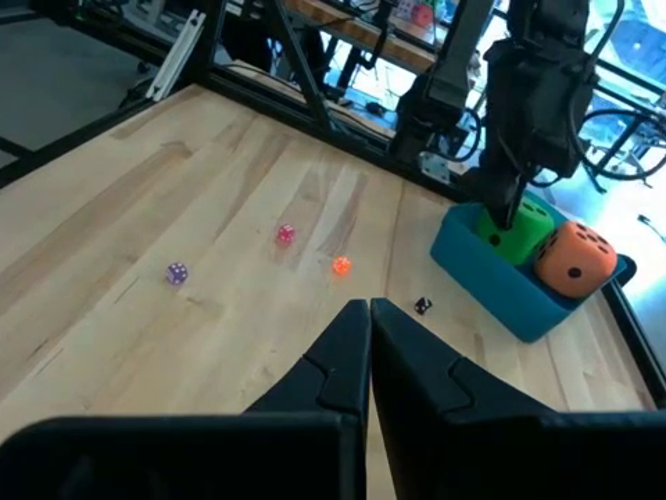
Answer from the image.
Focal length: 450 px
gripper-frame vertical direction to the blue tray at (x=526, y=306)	down
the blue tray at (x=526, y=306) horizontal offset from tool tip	right 20.3 centimetres
